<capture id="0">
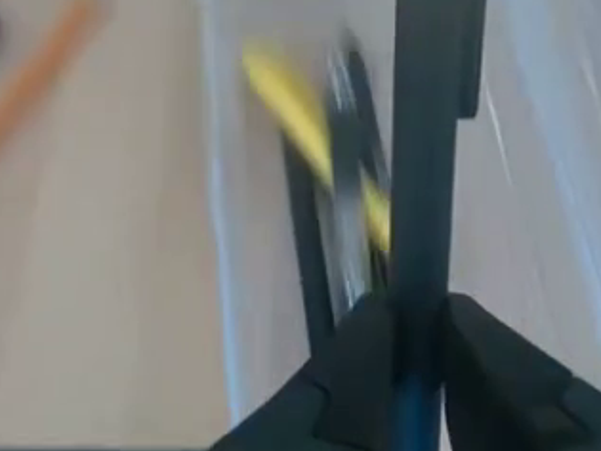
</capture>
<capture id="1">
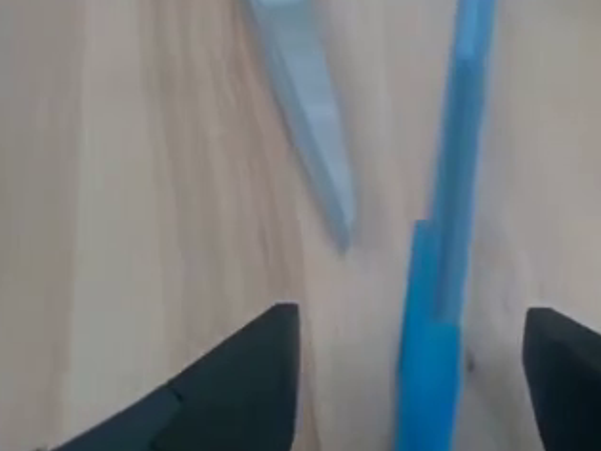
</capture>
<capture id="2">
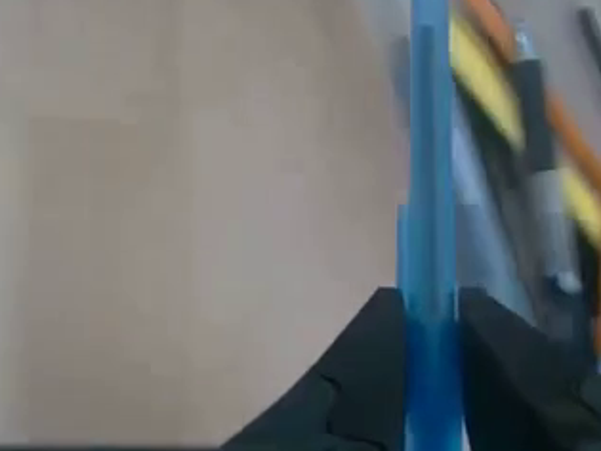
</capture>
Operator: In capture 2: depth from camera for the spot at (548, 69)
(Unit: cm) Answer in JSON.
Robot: {"value_cm": 26.0}
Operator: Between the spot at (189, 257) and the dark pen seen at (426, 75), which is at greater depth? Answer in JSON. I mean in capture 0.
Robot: {"value": "spot at (189, 257)"}
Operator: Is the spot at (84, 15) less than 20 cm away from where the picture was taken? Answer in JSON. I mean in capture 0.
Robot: {"value": false}
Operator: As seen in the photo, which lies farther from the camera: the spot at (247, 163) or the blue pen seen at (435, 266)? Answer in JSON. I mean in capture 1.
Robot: {"value": "spot at (247, 163)"}
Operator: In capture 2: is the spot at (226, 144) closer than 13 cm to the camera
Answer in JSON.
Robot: {"value": false}
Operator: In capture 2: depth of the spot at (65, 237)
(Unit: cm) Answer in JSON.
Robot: {"value_cm": 19.1}
